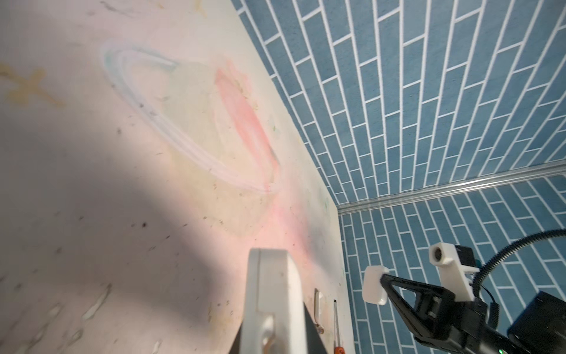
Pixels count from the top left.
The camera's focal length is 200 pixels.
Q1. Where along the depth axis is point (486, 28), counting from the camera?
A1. Approximately 36.6 centimeters.

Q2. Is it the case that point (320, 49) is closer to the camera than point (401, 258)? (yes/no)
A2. Yes.

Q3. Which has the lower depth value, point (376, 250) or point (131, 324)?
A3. Point (131, 324).

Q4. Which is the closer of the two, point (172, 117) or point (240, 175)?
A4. Point (172, 117).

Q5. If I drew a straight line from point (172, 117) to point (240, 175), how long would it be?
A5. Approximately 9.7 centimeters.

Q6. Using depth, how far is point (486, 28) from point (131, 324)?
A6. Approximately 64.0 centimeters.

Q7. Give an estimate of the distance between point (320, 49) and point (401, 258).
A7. Approximately 71.1 centimeters.

